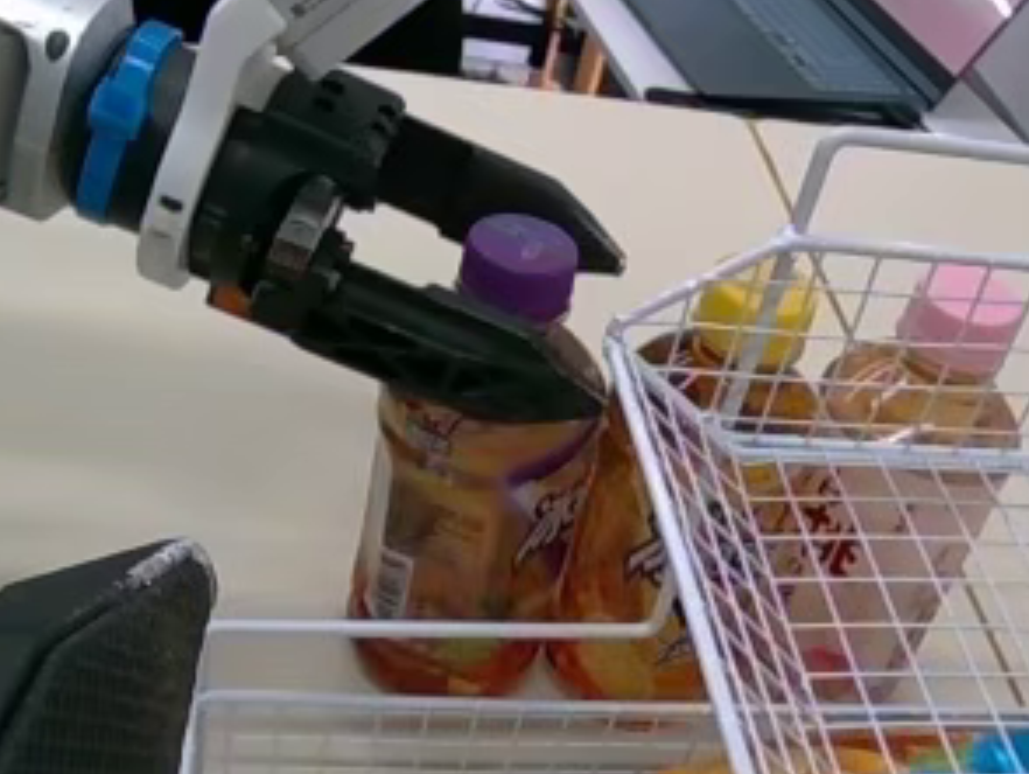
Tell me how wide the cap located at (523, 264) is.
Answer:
Around 1.1 inches.
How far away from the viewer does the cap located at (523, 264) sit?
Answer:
Around 13.0 inches.
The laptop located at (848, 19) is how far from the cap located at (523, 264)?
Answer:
Around 36.3 inches.
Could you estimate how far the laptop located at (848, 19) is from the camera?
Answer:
Around 45.6 inches.
